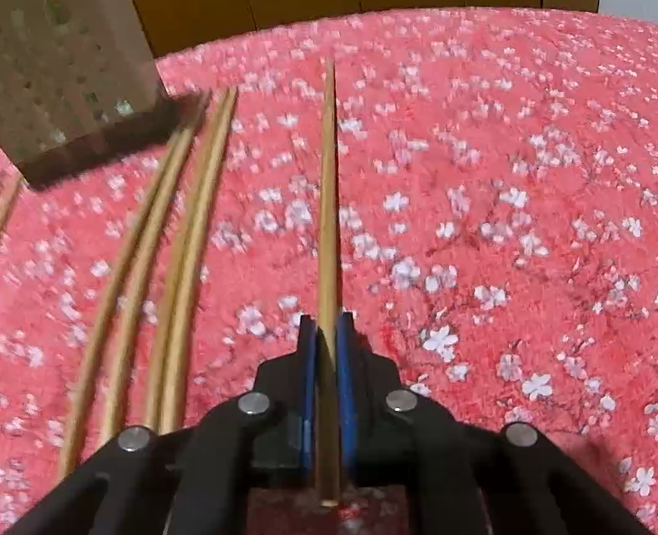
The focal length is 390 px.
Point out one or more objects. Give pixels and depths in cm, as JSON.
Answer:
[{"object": "holder", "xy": [54, 66], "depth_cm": 16.5}]

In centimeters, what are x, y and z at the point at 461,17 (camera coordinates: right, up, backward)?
(12.6, 23.0, -29.3)

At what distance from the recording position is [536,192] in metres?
0.162

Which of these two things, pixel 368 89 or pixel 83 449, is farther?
pixel 368 89

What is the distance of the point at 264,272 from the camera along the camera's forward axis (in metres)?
0.158

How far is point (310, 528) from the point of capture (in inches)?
3.98

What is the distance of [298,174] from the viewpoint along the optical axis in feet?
0.620

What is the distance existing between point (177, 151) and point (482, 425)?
0.686 ft

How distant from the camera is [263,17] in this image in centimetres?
112.7

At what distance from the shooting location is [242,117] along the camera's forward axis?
228 millimetres

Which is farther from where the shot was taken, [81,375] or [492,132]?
[492,132]

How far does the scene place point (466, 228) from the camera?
156mm

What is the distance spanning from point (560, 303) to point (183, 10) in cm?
138.5

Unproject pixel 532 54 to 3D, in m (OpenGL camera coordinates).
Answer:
(0.163, 0.164, -0.244)

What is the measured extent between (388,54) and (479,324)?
0.712 feet

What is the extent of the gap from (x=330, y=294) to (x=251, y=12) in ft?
4.345

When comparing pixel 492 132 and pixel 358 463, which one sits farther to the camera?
pixel 492 132

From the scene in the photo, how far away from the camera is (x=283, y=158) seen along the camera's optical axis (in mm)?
198
